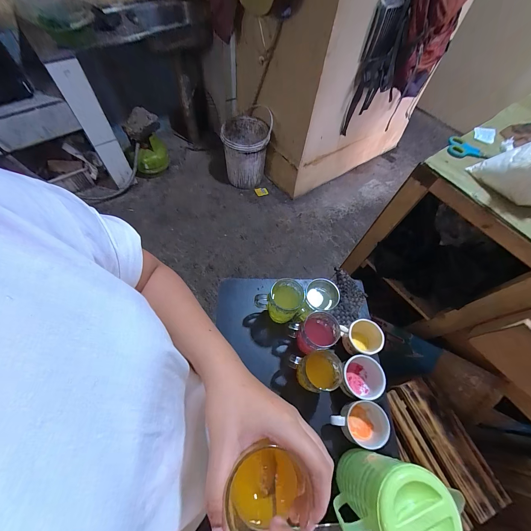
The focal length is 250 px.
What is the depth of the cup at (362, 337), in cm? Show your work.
Edges: (341, 336), (384, 336)
Actual size ≈ 10.1 cm
Size in the image = 384 - 341 = 43 px
Distance = focal length × actual size / size in the image = 250 × 10.1 / 43 = 58.7 cm
